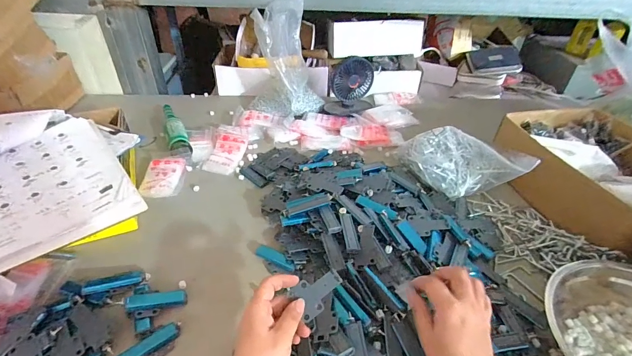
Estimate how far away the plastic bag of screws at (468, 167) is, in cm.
69.9
